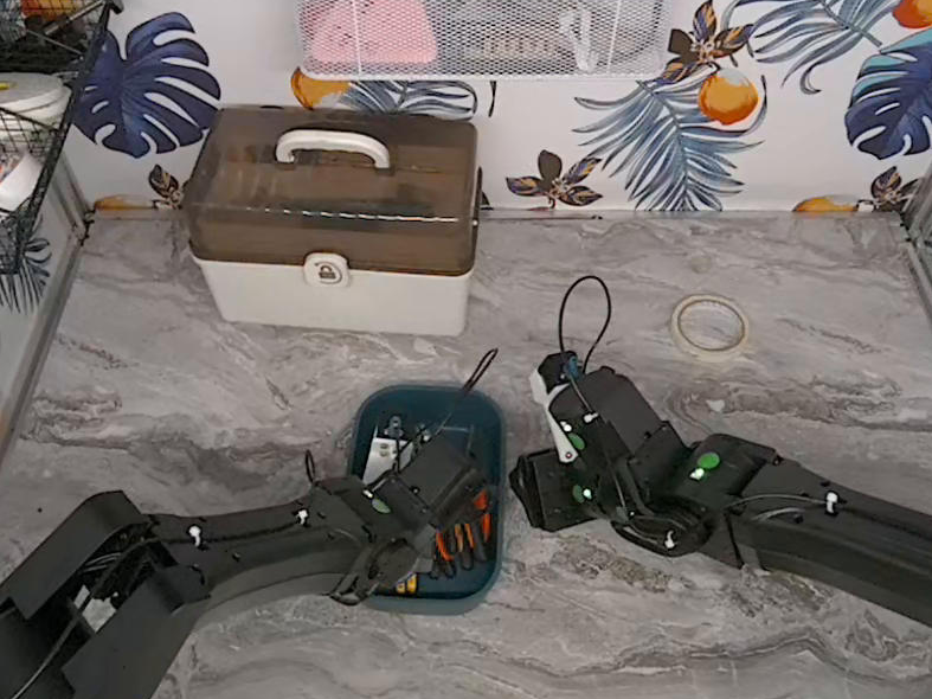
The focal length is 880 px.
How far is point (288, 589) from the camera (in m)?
0.59
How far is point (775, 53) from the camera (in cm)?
106.8
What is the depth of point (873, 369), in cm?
107.4
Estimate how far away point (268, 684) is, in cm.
84.4
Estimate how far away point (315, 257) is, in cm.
97.6
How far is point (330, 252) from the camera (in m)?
0.97
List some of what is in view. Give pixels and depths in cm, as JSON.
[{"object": "pink triangle card", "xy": [379, 19], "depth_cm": 88.5}, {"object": "white brown toolbox", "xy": [359, 216], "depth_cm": 93.9}, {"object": "masking tape roll", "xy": [732, 347], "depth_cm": 108.9}]
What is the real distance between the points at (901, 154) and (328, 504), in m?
0.95
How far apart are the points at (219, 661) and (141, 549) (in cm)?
41.6
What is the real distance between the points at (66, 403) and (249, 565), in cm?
61.4
